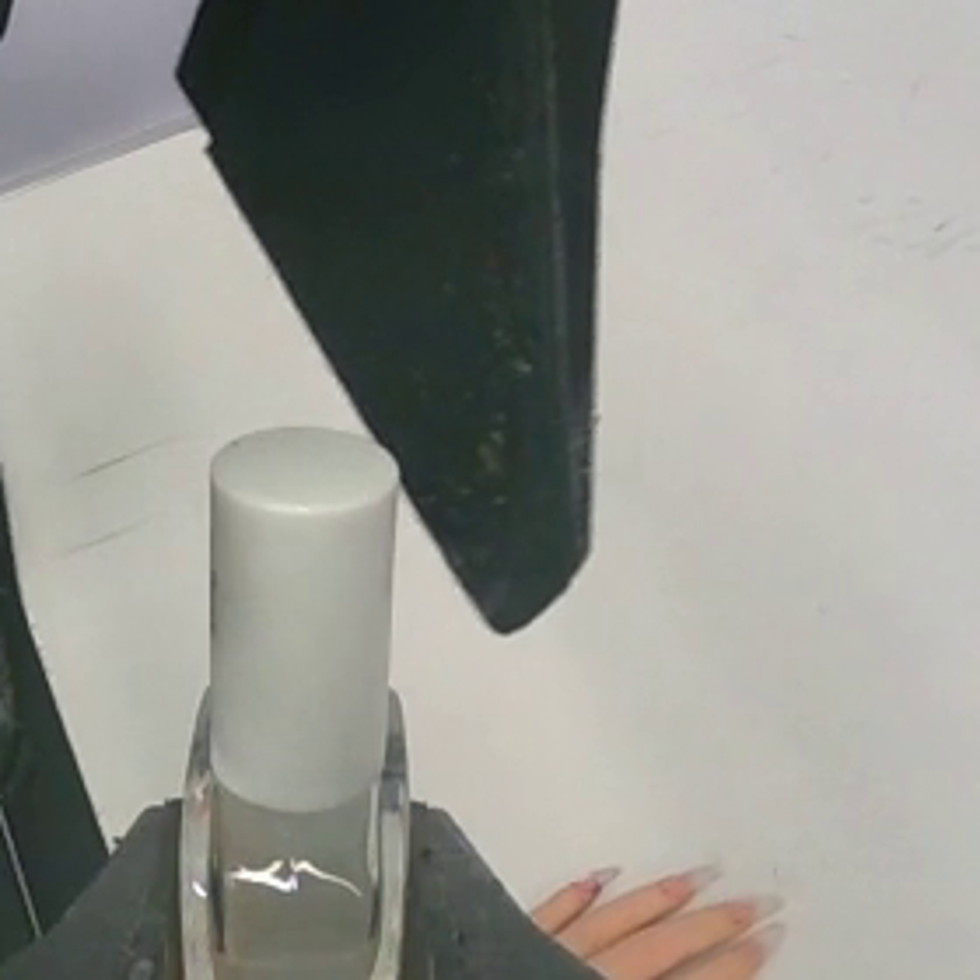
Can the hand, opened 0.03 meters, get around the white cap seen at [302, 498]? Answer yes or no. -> yes
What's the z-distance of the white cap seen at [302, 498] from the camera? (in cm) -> 10.4 centimeters
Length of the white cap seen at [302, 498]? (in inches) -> 1.3 inches
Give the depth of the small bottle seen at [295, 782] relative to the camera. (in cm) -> 11.6 centimeters
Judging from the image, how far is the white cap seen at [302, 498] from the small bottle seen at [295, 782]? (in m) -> 0.025 meters
